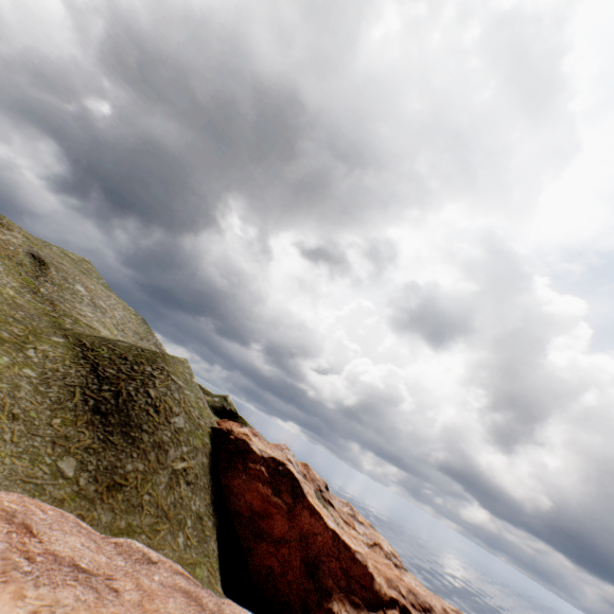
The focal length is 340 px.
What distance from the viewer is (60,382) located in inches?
1112

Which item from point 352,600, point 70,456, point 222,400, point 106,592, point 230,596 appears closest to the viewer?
point 106,592

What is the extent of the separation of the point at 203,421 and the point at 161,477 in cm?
958

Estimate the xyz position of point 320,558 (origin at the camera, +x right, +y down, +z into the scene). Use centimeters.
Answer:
(131, 2431, 3203)

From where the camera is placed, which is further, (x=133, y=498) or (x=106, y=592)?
(x=133, y=498)

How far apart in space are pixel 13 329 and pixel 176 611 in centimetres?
2744

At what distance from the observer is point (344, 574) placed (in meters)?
32.4

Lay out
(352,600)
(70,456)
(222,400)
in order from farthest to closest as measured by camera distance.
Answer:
1. (222,400)
2. (352,600)
3. (70,456)

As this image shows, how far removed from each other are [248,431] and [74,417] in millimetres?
21912

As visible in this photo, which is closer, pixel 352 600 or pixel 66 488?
pixel 66 488

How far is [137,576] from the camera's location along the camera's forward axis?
1796 cm

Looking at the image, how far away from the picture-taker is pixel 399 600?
34625 millimetres

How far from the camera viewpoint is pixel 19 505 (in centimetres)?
1695

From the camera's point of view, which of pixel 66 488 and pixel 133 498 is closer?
pixel 66 488

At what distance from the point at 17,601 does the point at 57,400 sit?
1632 cm

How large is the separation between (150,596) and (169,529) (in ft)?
26.9

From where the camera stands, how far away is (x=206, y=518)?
29043 mm

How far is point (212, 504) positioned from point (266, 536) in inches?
242

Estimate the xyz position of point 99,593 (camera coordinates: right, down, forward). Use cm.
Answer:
(-959, 1325, 1549)

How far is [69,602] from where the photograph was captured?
46.9 ft

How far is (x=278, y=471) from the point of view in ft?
117

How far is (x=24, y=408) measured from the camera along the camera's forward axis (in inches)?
940

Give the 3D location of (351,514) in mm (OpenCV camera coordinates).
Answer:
(6951, 32759, 52234)
